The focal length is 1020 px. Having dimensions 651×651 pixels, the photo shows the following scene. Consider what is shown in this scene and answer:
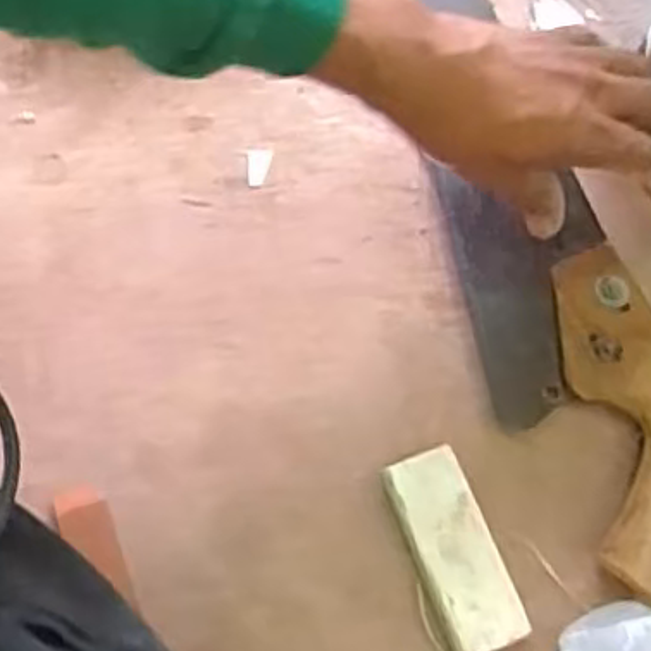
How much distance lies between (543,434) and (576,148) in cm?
16.3

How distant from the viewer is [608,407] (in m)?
0.563

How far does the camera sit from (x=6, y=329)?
56.7 cm

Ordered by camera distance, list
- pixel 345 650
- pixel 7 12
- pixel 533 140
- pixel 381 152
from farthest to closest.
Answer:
1. pixel 381 152
2. pixel 345 650
3. pixel 533 140
4. pixel 7 12

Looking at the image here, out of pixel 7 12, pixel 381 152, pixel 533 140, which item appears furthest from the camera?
pixel 381 152

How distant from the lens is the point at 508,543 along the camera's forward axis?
1.818 ft

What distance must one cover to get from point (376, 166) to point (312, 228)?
55 mm

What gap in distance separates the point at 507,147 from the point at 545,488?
19.0cm

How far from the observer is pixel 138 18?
15.72 inches

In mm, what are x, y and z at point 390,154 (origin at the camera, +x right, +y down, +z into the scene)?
(39, -103, 608)

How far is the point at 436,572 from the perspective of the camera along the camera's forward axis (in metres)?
0.534

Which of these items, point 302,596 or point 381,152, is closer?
point 302,596

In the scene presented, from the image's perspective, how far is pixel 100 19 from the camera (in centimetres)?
39.8

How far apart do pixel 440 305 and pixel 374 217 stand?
0.065m

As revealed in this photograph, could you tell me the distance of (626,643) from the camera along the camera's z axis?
1.553 ft

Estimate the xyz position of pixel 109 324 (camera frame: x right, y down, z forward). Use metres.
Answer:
(-0.122, -0.001, 0.575)

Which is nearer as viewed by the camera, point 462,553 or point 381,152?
point 462,553

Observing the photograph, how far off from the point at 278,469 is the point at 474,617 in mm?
126

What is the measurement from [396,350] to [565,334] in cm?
9.4

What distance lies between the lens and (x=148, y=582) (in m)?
0.542

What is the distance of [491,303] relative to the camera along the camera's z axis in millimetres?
583

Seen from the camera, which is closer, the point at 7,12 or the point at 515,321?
the point at 7,12

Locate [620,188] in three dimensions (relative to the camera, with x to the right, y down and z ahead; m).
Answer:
(0.181, -0.084, 0.622)
